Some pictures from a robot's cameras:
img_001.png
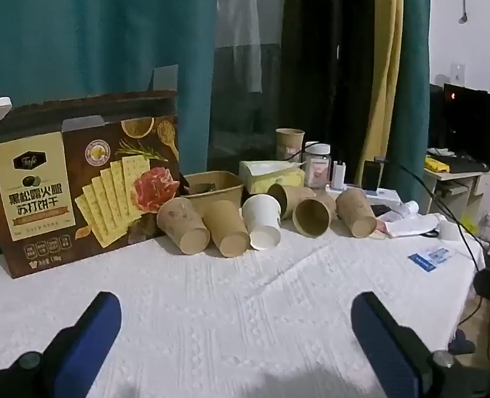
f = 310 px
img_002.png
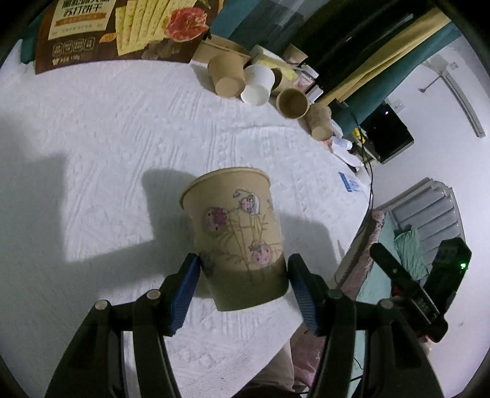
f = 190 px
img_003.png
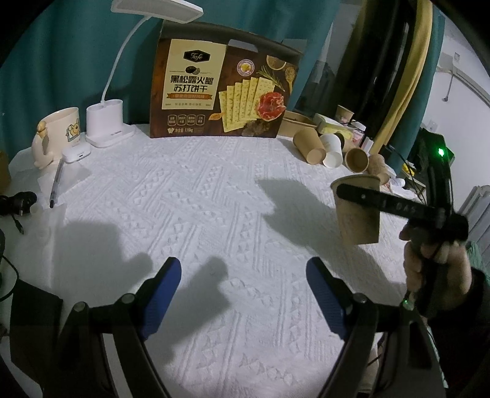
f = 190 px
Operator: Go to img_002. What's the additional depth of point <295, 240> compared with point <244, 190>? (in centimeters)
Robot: 11.5 cm
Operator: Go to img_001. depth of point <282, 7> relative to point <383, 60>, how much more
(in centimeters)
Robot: 27.9 cm
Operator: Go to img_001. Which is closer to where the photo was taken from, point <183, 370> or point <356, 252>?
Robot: point <183, 370>
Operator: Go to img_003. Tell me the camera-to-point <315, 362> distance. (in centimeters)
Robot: 12.7 cm
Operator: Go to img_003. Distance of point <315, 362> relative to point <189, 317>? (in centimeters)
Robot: 13.0 cm
